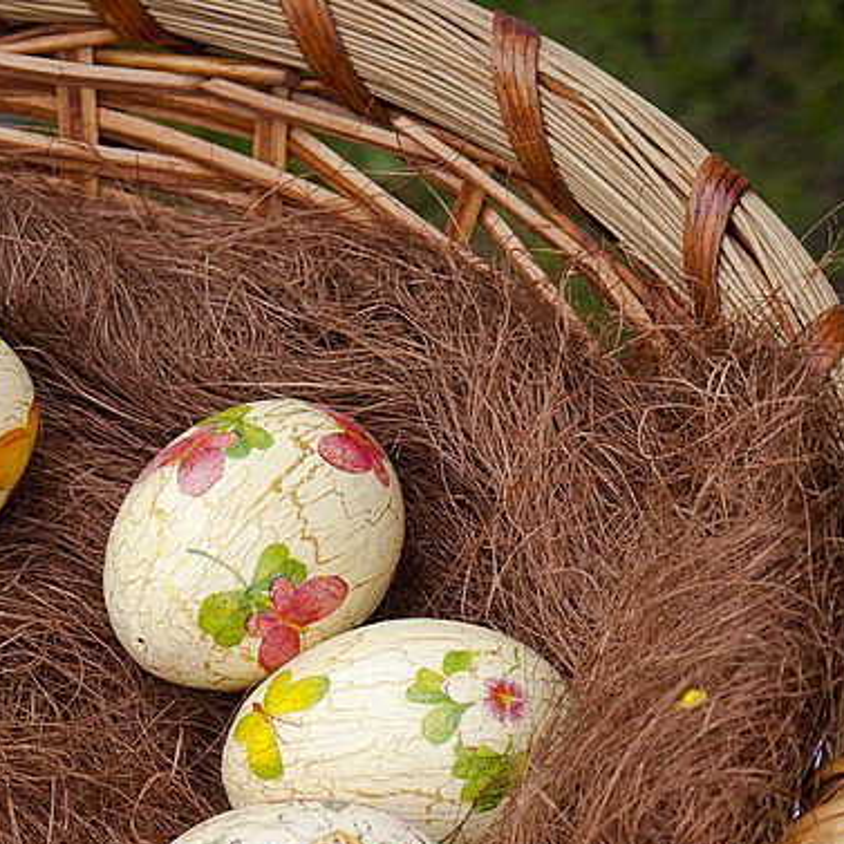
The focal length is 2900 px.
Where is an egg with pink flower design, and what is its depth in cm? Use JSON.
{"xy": [399, 728], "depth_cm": 48.1}
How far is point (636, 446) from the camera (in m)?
0.51
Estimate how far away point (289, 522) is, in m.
0.50
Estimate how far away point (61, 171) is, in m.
0.57
